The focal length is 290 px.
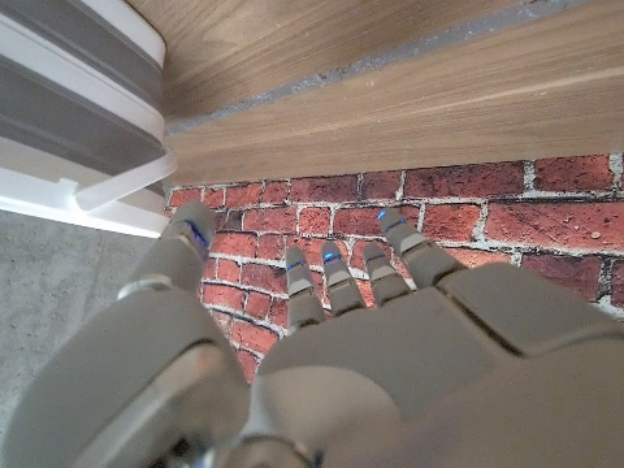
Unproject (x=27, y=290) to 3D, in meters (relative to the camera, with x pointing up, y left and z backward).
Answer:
(-0.136, 0.744, -0.757)

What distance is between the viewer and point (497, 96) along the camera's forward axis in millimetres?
327

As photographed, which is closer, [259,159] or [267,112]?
[267,112]

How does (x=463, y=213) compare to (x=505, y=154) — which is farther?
(x=463, y=213)

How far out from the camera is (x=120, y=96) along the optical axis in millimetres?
254

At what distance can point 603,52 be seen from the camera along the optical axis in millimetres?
252

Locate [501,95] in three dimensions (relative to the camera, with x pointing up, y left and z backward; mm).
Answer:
(140, -208, -324)

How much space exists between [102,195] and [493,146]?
18.75 inches

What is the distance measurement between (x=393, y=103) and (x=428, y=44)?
0.094m

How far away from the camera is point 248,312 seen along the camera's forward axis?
2.481 ft

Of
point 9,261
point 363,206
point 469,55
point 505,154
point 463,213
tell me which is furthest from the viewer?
point 9,261

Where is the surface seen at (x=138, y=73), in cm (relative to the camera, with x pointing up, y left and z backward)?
(13.7, 16.2, -27.4)

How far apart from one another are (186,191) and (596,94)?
1.009 m

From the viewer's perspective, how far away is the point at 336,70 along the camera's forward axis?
0.329 m

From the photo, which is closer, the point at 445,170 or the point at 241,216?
the point at 445,170

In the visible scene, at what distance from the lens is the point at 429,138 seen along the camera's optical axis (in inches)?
17.08

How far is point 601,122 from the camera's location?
33.8cm

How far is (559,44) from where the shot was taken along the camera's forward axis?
0.828 ft

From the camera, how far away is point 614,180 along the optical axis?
0.387 meters

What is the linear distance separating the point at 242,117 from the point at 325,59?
0.201 m

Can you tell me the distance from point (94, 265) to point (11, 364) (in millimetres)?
282

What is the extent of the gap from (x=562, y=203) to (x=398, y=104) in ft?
0.890

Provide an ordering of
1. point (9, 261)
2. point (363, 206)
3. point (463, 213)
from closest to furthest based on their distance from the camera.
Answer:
point (463, 213) < point (363, 206) < point (9, 261)
